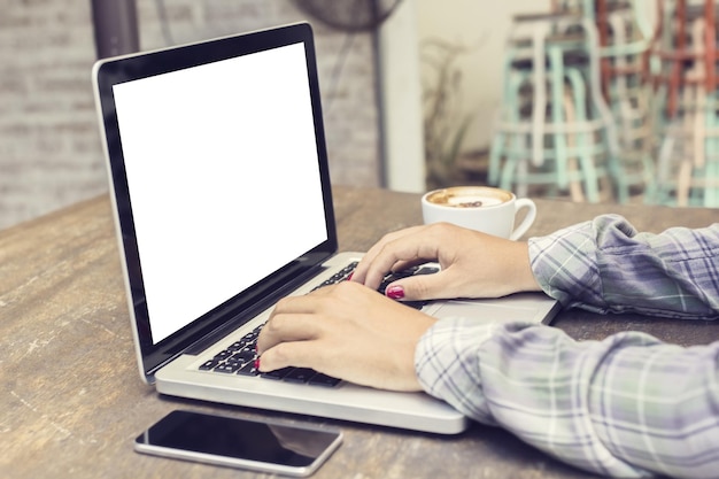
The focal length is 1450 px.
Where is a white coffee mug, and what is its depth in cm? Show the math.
Position in the image: (479, 209)
Edge pixels: (422, 201), (535, 217)
Size in the image = √((535 - 422)² + (217 - 201)²) = 114 px
Actual size ≈ 10.7 cm
Distance = focal length · actual size / size in the image = 1450 · 10.7 / 114 = 136.1 cm
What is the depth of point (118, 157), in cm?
105.5
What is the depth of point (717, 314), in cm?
118.7
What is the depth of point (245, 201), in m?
1.218
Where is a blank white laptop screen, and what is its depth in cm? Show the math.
Position in the image: (223, 172)
Edge pixels: (179, 329), (248, 55)
Size in the image = √((248 - 179)² + (329 - 55)²) = 283 px
Actual size ≈ 22.8 cm
Distance = focal length · actual size / size in the image = 1450 · 22.8 / 283 = 116.8 cm
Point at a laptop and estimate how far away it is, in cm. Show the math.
Position in the image: (238, 223)
Edge pixels: (155, 51), (345, 419)
Size in the image = √((345 - 155)² + (419 - 51)²) = 414 px
Actual size ≈ 32.8 cm
Distance = focal length · actual size / size in the image = 1450 · 32.8 / 414 = 114.9 cm
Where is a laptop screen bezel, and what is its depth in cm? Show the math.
Position in the image: (124, 202)
Edge pixels: (152, 381), (210, 40)
Size in the image = √((210 - 152)² + (381 - 40)²) = 346 px
Actual size ≈ 26.4 cm
Distance = focal length · actual size / size in the image = 1450 · 26.4 / 346 = 110.6 cm
